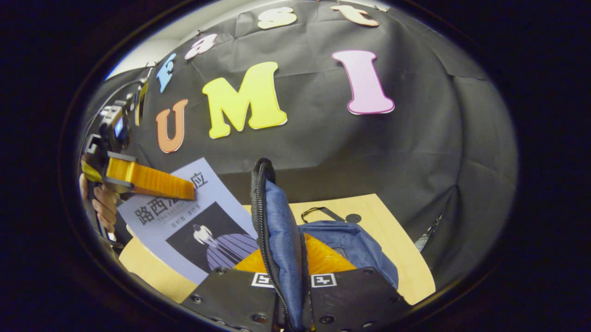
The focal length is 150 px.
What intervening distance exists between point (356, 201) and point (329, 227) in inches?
11.97

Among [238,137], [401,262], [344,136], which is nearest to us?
[401,262]

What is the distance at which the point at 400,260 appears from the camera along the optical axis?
0.239 metres

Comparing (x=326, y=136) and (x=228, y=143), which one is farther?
(x=228, y=143)

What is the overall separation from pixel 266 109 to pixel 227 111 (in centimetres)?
17.5

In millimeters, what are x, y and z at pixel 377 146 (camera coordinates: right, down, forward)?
(294, -98, 473)

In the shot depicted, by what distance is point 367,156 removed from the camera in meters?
0.497

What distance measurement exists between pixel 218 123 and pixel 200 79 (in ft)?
1.038

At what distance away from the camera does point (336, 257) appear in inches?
3.40

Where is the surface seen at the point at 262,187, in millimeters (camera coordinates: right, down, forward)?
(-25, 15, 107)

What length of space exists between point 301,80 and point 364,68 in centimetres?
23.7

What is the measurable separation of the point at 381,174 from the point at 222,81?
2.648 feet

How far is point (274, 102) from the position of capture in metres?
0.477

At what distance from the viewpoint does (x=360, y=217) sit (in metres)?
0.466

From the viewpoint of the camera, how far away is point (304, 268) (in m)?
0.074

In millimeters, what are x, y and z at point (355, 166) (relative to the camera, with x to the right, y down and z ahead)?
(220, -17, 523)

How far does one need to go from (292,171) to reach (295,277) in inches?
19.43

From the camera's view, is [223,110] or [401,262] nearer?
[401,262]

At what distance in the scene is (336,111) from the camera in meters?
0.448

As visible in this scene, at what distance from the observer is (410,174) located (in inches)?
18.82

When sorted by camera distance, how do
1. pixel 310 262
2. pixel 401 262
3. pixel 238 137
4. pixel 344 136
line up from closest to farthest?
pixel 310 262 < pixel 401 262 < pixel 344 136 < pixel 238 137

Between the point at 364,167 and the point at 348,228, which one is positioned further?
the point at 364,167

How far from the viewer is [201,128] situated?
1.788ft
